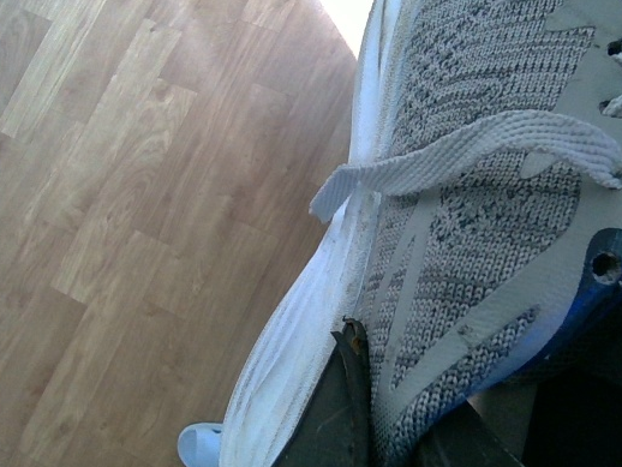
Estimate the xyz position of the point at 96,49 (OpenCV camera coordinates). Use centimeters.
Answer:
(-35.8, -30.7, 80.7)

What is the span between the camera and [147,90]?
77.5cm

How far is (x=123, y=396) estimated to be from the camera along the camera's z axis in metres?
0.715

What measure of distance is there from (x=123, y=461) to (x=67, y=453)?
90 mm

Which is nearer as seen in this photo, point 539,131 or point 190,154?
point 539,131

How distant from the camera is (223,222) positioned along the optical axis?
2.355 ft

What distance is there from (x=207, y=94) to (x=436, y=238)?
73.1 cm

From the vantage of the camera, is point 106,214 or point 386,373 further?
point 106,214

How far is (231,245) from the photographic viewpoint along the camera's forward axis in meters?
0.711

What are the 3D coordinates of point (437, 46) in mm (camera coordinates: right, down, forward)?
(28, -41, 104)

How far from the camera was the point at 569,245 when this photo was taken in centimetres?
6.9

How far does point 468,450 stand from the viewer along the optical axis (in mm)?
62

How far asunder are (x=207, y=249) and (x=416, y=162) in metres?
0.657

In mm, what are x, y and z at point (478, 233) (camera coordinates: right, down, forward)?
(26, 0, 74)

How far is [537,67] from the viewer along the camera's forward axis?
0.276ft

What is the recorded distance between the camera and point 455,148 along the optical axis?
7.9 centimetres

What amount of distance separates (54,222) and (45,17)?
367 millimetres

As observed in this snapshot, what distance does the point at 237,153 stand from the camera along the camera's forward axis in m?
0.728

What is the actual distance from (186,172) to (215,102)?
0.117 meters

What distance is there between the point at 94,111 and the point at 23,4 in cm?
26.4

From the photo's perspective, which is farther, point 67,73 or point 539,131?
point 67,73
